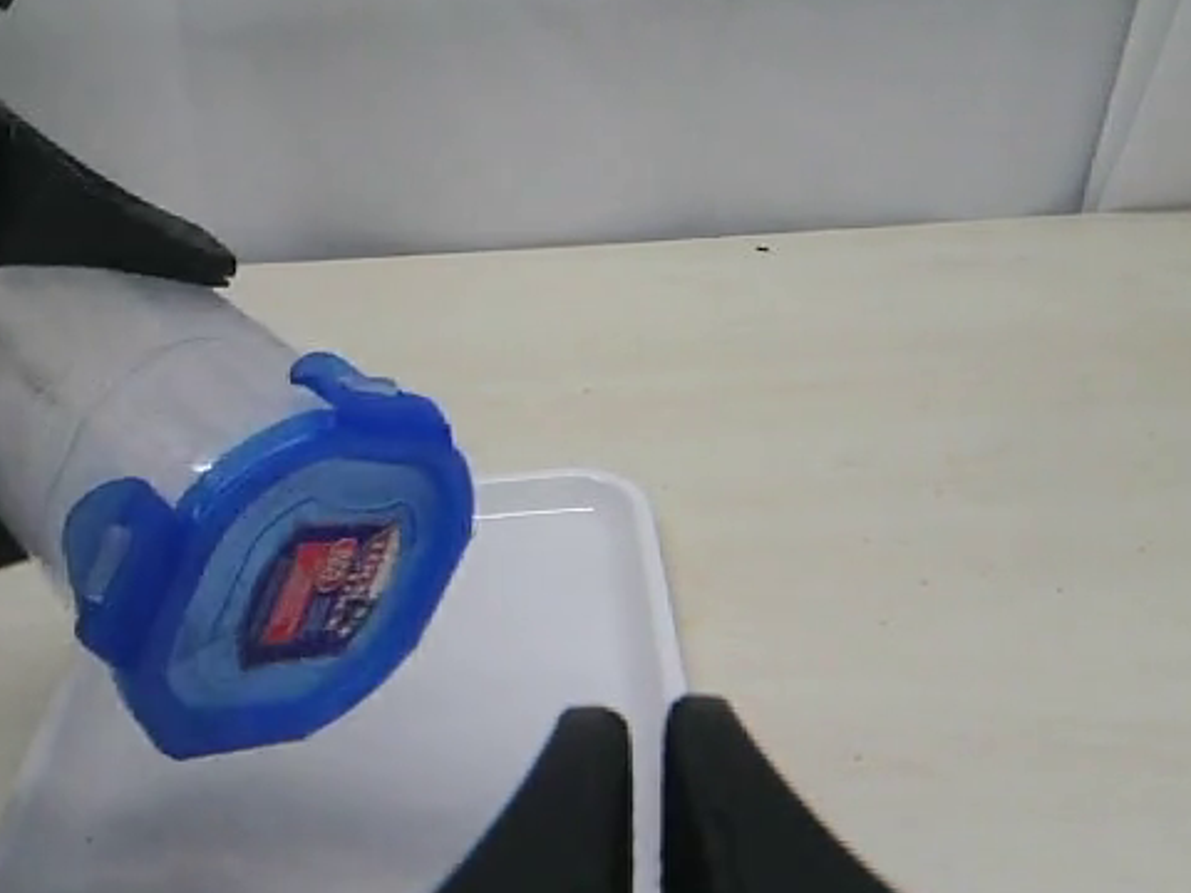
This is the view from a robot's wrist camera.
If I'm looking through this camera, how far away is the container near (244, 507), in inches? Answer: Maybe 7.6 inches.
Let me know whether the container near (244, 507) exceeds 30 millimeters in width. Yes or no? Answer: Yes
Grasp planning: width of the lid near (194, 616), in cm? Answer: It's about 6.6 centimeters across.
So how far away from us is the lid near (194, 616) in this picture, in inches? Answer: Approximately 7.8 inches.
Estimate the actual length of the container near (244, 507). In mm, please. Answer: around 96 millimeters
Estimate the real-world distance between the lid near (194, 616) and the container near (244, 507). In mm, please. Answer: Estimated: 21 millimeters.
